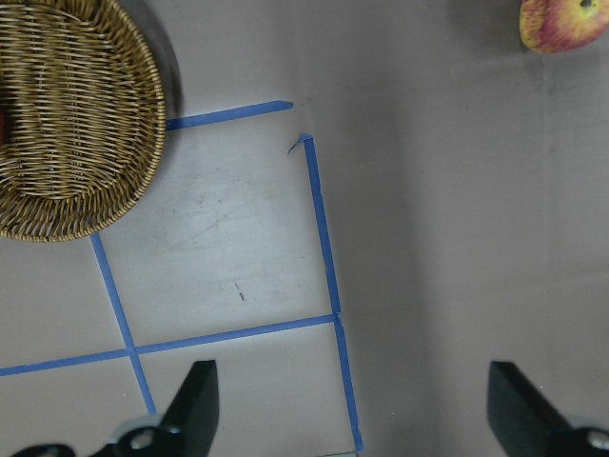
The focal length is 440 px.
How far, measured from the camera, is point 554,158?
44.8 cm

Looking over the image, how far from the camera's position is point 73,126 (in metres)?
0.418

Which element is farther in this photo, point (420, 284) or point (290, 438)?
point (290, 438)

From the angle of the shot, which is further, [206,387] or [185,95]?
[185,95]

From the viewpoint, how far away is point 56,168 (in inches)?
16.88

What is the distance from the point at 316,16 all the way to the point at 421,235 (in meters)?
0.238

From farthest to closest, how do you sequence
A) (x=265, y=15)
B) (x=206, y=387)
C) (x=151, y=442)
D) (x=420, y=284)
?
(x=420, y=284) → (x=265, y=15) → (x=206, y=387) → (x=151, y=442)

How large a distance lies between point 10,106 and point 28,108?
0.61 inches

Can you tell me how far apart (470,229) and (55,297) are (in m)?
0.447

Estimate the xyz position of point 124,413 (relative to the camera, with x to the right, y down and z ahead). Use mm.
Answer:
(-214, 214, 515)

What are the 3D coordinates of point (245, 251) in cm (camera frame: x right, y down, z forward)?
(-6.4, 2.3, 46.4)

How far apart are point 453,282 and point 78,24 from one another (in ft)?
1.463

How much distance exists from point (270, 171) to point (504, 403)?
1.122ft

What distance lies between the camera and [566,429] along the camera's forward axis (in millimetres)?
110

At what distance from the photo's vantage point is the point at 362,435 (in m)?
0.535

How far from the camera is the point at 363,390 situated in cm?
51.7

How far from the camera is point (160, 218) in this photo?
451mm

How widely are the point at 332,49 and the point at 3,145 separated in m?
0.324

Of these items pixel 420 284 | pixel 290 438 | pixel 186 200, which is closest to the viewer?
pixel 186 200

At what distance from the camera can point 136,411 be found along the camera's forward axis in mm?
515

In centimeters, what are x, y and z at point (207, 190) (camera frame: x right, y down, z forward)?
(-10.0, -4.0, 44.5)

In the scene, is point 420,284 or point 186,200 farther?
point 420,284

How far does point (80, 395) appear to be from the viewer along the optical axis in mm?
506
